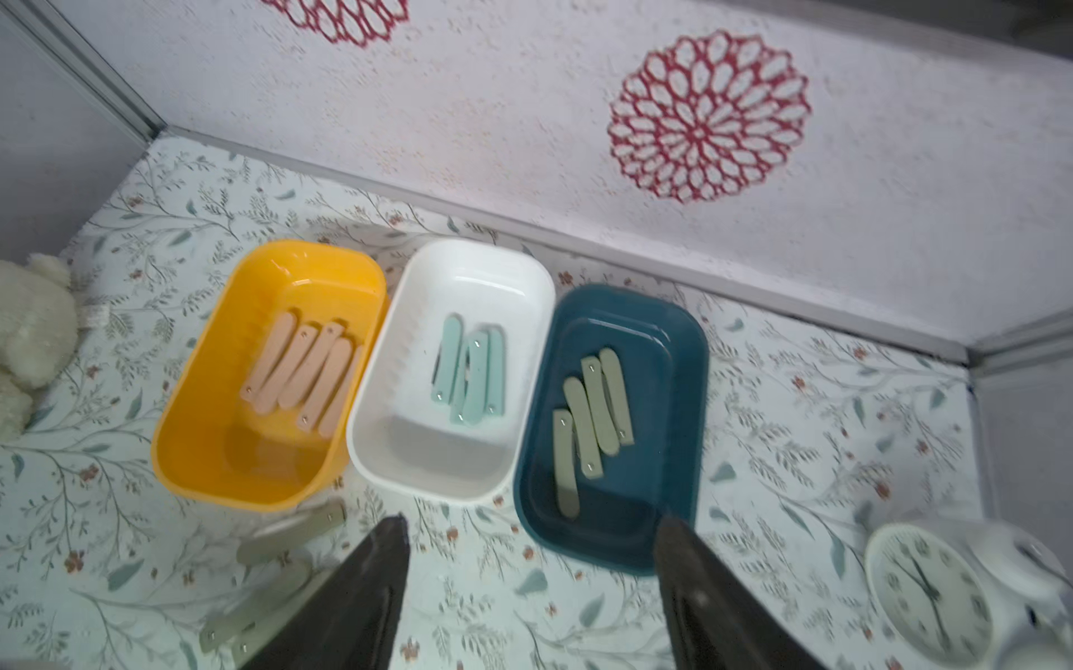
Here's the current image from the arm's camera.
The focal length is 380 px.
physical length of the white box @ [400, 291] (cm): 25
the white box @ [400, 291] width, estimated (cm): 17
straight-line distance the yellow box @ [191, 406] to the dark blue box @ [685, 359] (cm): 51
